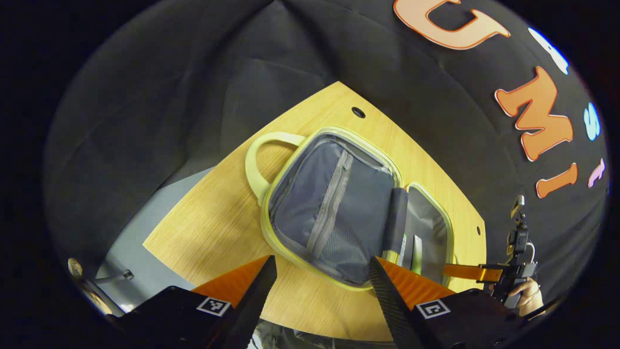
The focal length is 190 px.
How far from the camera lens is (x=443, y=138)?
59.2 cm

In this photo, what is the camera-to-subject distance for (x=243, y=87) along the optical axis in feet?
2.341

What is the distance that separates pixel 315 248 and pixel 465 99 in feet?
2.246

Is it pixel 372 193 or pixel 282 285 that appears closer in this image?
pixel 282 285

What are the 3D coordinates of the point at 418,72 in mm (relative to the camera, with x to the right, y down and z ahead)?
(349, -395, 468)

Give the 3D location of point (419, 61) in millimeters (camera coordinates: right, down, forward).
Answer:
(344, -428, 436)

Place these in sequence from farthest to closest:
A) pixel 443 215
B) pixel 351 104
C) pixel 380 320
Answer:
1. pixel 351 104
2. pixel 443 215
3. pixel 380 320

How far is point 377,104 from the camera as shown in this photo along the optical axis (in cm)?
64.2

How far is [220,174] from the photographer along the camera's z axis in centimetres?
27.8

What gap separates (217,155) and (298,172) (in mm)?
928

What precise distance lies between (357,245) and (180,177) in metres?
1.155

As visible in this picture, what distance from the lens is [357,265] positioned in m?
0.266

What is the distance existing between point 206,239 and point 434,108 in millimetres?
762

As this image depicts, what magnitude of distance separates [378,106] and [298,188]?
545 mm

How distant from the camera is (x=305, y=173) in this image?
0.329 meters

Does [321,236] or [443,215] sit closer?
[321,236]

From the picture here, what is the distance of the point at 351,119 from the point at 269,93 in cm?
42.1

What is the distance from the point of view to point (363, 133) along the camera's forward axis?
533 mm

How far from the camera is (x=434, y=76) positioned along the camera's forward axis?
445 millimetres

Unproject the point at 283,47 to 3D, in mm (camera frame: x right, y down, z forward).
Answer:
(-113, -561, 576)

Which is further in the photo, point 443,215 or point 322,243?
point 443,215

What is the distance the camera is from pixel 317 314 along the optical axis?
0.225 meters

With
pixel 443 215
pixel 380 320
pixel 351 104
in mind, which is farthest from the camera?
pixel 351 104
